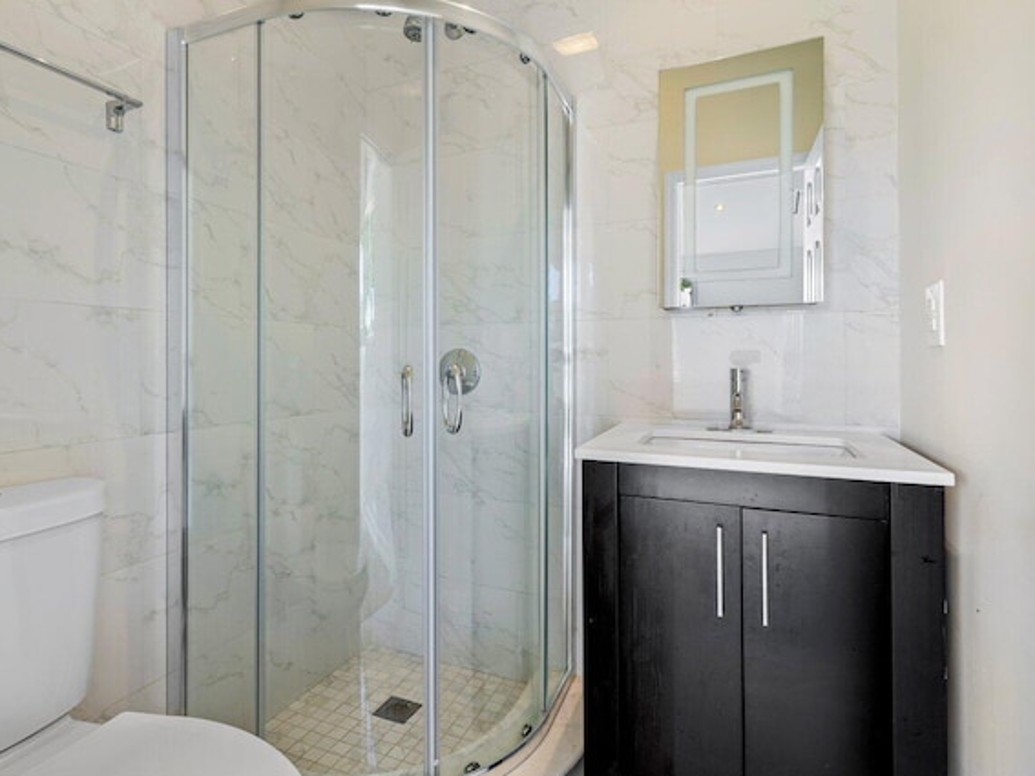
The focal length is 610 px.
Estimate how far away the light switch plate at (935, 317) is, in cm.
122.8
